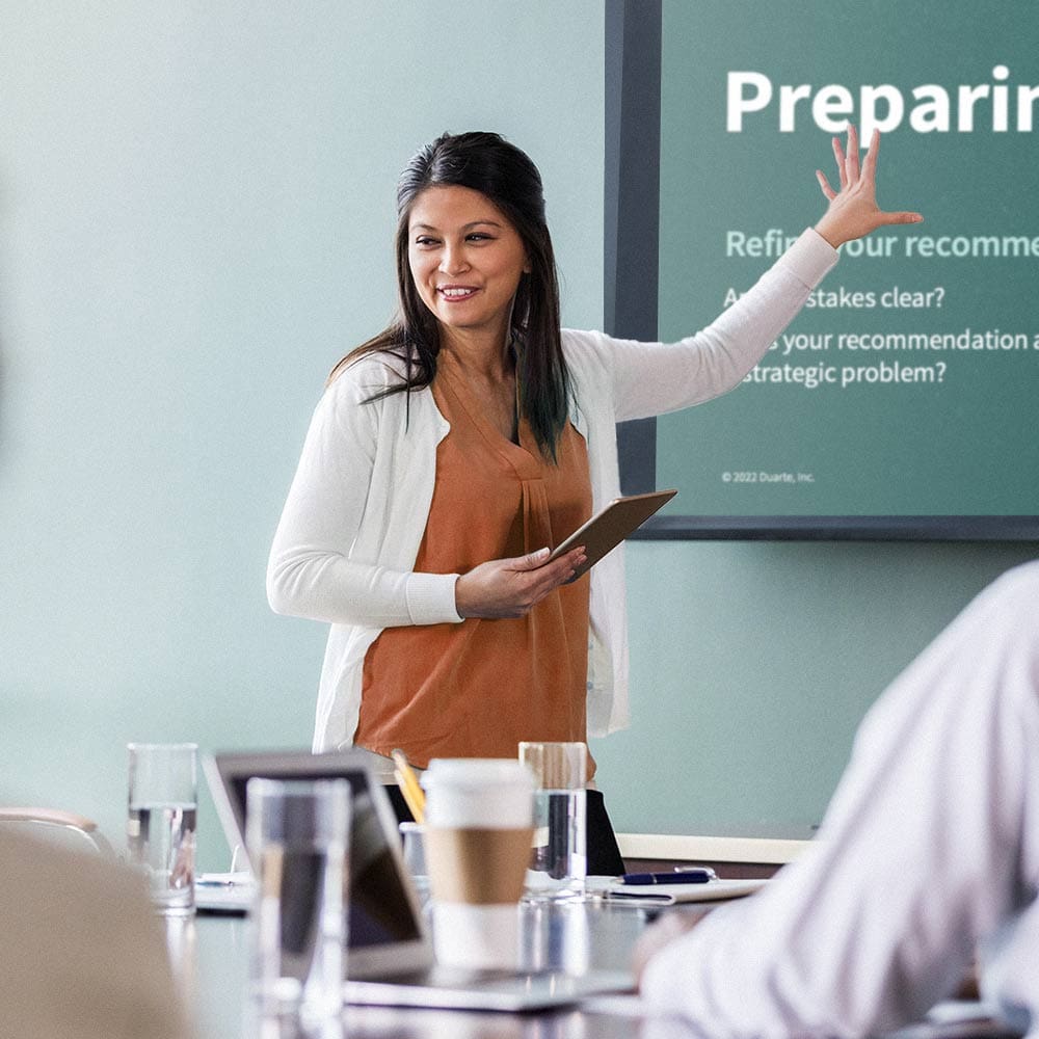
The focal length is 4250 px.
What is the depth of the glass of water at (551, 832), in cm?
399.8
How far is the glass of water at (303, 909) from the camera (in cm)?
320.9
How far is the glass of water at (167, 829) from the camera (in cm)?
383.3
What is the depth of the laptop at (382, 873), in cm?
342.1
